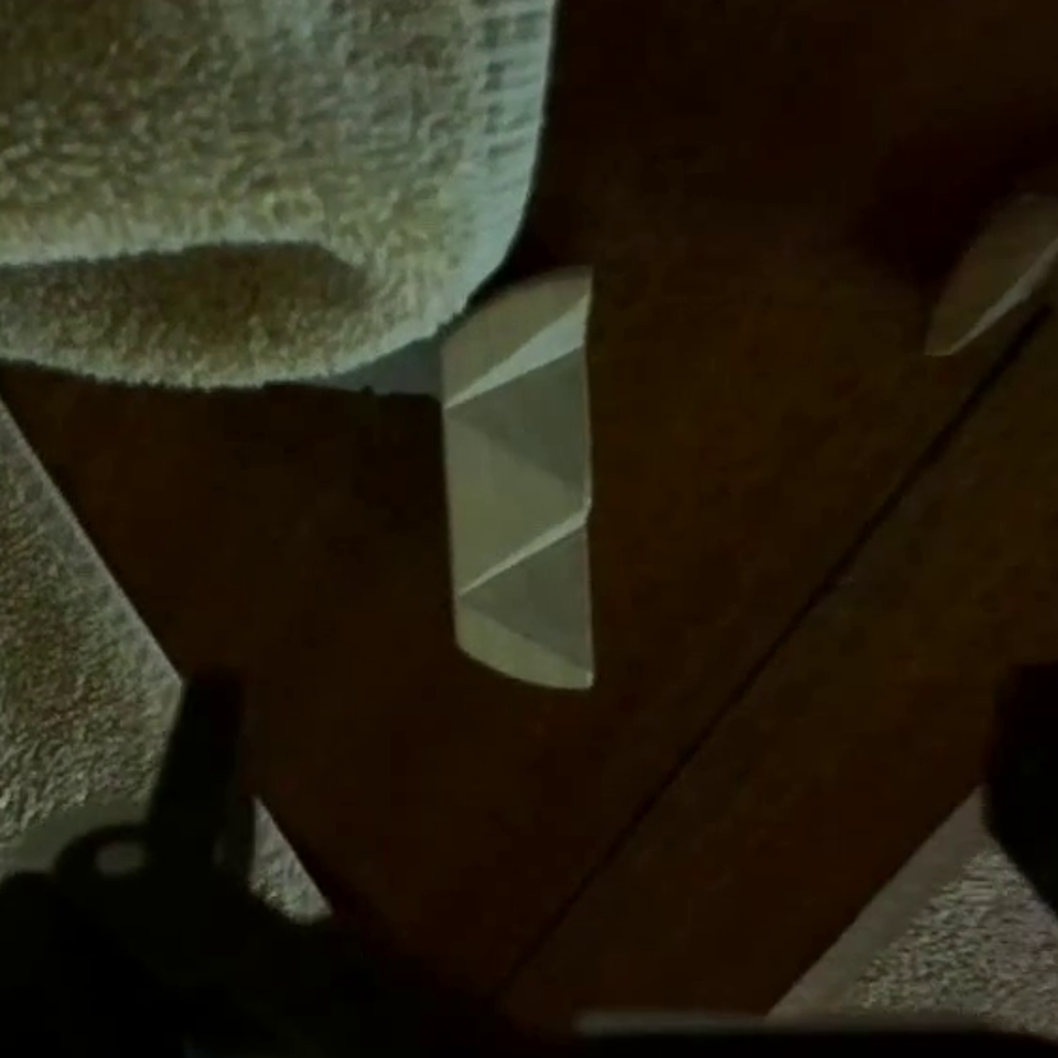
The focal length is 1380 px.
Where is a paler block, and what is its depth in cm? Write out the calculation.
Position in the image: (521, 495)
Endpoints: (445, 478), (591, 478)
Size in pixels = 591 - 445 = 146 px
Physical size ~ 2.3 cm
Distance = focal length * physical size / size in pixels = 1380 * 2.3 / 146 = 21.7 cm
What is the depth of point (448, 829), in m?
0.285
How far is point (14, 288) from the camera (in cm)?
19.8
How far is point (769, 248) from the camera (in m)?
0.221
